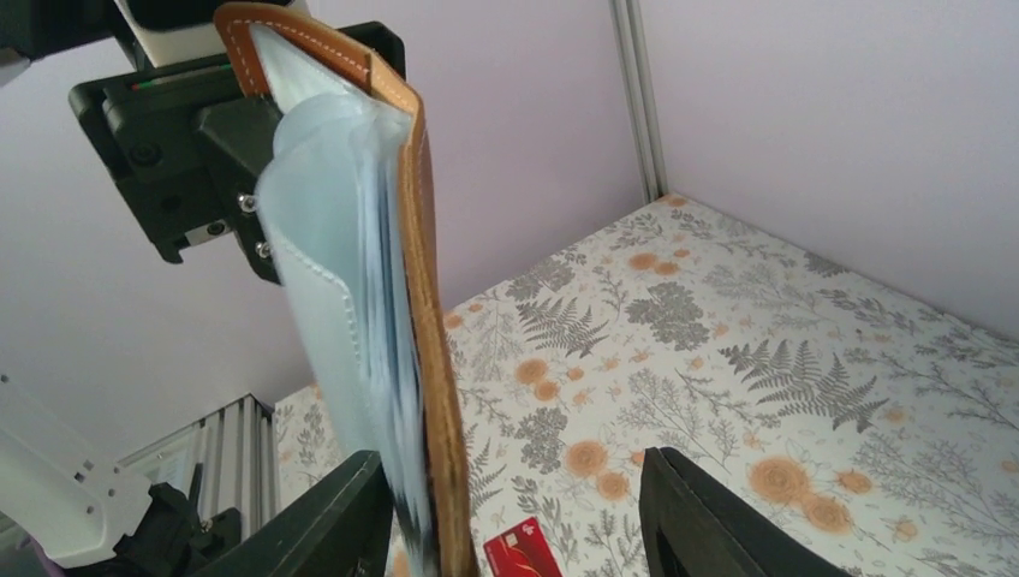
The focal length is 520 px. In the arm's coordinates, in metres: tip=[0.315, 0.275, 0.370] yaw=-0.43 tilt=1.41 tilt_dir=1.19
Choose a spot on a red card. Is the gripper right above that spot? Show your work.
Red card: at (518, 552)
Where the gripper would land: (522, 476)
Gap right in the picture ≈ -0.104 m
Gap up in the picture ≈ 0.183 m (measured in the arm's xy plane; from this camera angle, the point appears below the landing spot)
Picture right, in the arm's axes = (cos(yaw), sin(yaw)) = (cos(-0.43), sin(-0.43)) = (0.909, -0.417)
Picture up, in the arm's axes = (-sin(yaw), cos(yaw)) = (0.417, 0.909)
Move = gap right × picture right + gap up × picture up = -0.104 × (0.909, -0.417) + 0.183 × (0.417, 0.909) = (-0.018, 0.210) m
New position = tip + move = (0.315, 0.275) + (-0.018, 0.210) = (0.297, 0.485) m
Distance to move = √((-0.018)² + 0.210²) = 0.211 m
Lined up (within 0.02 m)? 0.211 ≥ 0.02, so no
